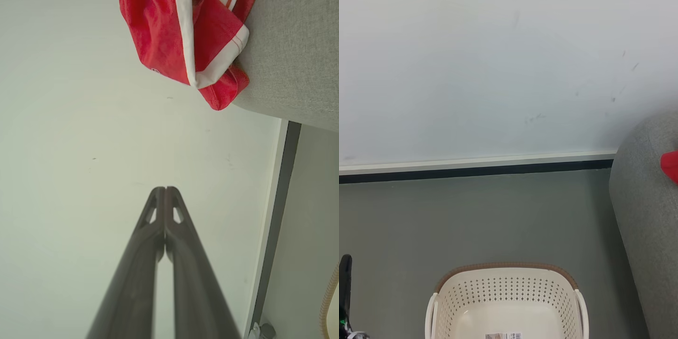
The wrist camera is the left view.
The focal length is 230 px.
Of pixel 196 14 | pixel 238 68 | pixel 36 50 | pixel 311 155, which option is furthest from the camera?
pixel 311 155

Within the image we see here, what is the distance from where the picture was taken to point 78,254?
73.1cm

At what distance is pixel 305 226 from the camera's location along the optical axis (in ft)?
2.161

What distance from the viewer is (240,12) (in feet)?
0.757

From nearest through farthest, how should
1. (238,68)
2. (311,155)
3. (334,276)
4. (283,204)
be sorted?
(238,68)
(334,276)
(311,155)
(283,204)

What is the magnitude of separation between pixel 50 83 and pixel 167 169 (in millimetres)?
358

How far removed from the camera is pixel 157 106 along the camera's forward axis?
1.969ft

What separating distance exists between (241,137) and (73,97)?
0.452 meters

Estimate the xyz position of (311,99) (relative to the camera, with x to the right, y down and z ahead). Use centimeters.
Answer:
(12.5, -6.1, 20.1)

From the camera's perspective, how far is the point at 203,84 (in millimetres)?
248

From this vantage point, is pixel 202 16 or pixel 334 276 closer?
pixel 202 16

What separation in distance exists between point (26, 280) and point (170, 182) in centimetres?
60.2

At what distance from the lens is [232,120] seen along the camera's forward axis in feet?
2.070

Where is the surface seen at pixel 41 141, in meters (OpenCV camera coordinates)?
(-0.330, -0.070, 0.598)

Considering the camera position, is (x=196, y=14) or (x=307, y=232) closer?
(x=196, y=14)

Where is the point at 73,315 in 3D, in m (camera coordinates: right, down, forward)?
(-0.371, 0.564, 0.837)

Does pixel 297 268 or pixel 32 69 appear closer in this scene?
pixel 32 69

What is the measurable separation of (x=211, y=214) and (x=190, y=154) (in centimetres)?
21.9

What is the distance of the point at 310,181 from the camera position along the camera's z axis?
634 millimetres

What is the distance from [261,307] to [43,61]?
111.8 cm

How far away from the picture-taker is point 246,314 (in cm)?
93.3

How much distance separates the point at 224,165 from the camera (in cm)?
67.9

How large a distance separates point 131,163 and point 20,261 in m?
0.494
